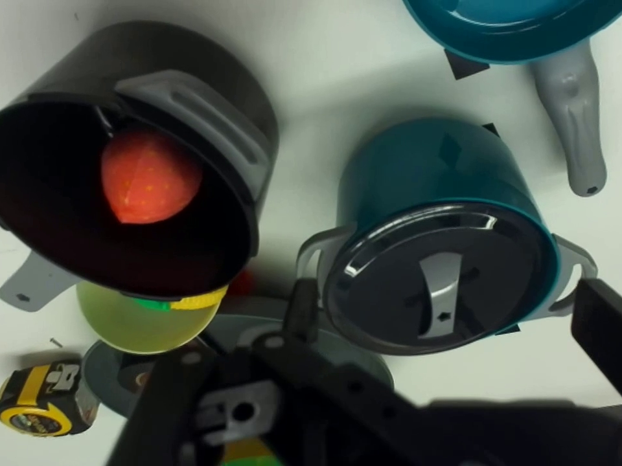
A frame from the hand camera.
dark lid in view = 1
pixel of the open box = Open box not found
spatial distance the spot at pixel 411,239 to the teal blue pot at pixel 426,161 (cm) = 4
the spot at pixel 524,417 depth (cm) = 9
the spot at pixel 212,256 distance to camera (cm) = 24
